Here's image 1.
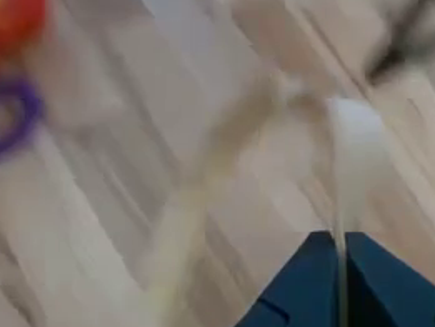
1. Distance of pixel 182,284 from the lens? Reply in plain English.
Maybe 29.3 centimetres.
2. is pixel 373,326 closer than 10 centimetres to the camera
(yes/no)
yes
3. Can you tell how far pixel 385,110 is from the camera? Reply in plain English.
I'd say 33.6 centimetres.
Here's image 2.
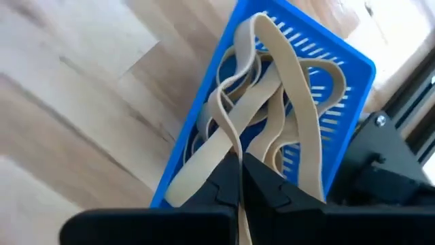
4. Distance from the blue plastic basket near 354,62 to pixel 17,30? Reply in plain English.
approx 22.8 centimetres
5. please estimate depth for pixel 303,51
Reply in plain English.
It's about 16.1 centimetres away.
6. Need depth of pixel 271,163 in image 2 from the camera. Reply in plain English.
That's 15.7 centimetres.
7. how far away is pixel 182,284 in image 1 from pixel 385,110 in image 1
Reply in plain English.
Close to 16.5 centimetres.
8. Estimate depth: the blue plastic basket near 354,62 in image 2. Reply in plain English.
The depth is 15.6 centimetres.
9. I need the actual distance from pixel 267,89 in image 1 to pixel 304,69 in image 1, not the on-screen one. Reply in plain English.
It's about 2.9 centimetres.
